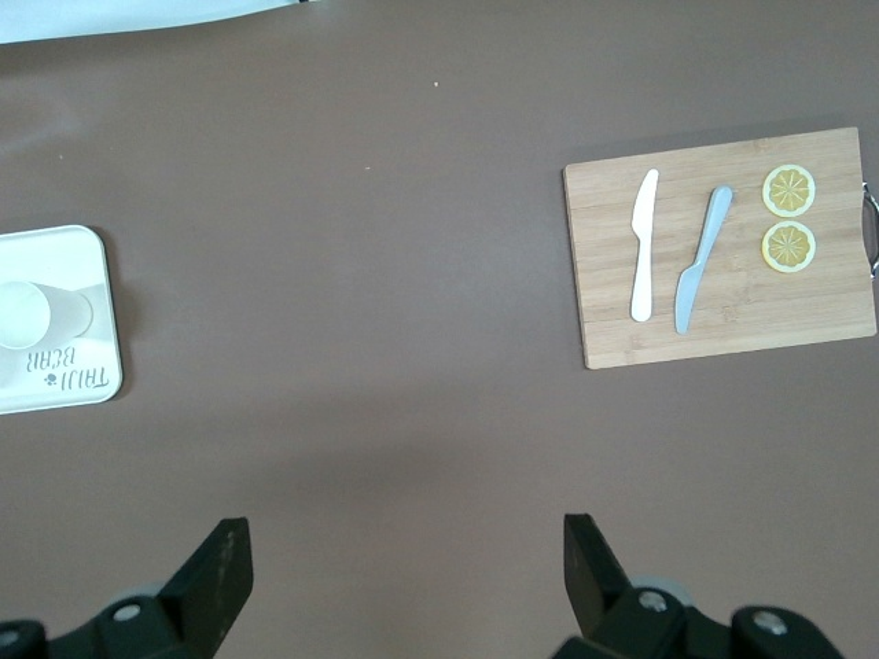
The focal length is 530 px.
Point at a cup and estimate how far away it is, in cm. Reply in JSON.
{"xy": [29, 313], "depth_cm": 59.7}
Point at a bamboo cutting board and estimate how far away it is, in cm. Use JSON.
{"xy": [721, 247], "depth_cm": 60.3}
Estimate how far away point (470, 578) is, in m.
0.647
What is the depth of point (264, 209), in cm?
64.3
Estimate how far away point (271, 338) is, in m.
0.648
